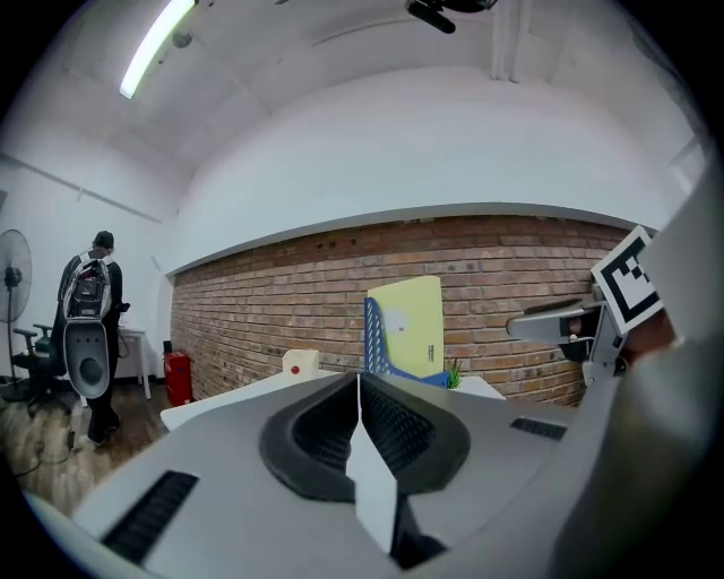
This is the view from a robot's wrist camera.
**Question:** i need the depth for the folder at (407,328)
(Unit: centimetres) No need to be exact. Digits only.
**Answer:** 39

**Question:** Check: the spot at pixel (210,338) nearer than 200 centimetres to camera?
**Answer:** yes

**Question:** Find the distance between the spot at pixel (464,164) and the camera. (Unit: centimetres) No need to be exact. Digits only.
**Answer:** 60

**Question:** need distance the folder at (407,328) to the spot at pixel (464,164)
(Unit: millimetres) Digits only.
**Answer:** 777

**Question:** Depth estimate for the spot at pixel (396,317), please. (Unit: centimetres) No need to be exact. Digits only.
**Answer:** 43

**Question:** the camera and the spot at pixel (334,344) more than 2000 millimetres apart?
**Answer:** no

